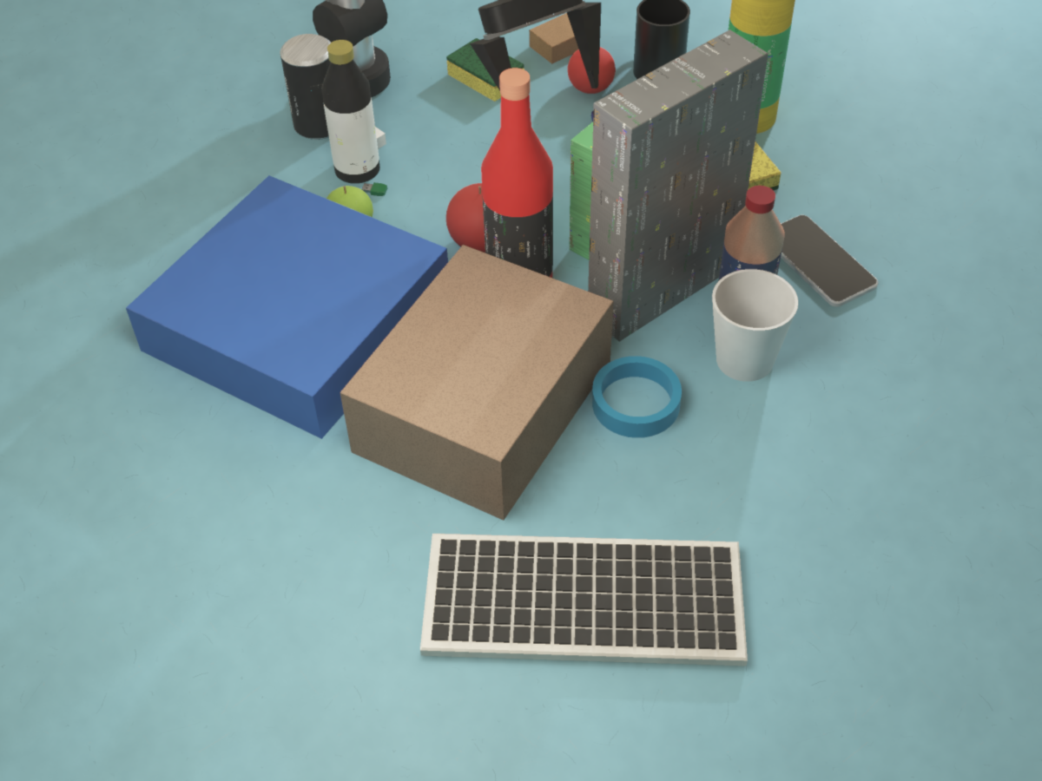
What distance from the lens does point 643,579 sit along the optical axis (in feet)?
4.150

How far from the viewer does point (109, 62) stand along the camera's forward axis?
6.053 feet

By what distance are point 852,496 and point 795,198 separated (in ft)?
1.488

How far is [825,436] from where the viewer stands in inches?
54.89

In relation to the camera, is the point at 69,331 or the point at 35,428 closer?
the point at 35,428

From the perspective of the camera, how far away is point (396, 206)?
164.1cm

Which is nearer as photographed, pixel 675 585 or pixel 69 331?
pixel 675 585

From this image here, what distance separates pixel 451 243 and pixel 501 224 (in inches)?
7.49

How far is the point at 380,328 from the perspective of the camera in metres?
1.423

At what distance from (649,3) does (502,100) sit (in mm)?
524

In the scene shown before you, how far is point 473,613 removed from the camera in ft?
4.093

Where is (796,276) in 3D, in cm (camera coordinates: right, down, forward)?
(32.2, -13.4, 154.9)

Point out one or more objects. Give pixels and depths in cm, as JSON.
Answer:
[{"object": "can", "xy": [306, 82], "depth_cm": 165.4}, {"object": "keyboard", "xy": [584, 600], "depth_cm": 125.1}]

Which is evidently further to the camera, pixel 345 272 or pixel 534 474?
pixel 345 272

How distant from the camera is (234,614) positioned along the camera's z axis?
4.157ft

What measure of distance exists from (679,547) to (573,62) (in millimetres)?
749

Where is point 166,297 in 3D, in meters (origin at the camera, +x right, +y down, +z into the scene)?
(-0.387, -0.102, 1.445)

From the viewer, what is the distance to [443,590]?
1261mm
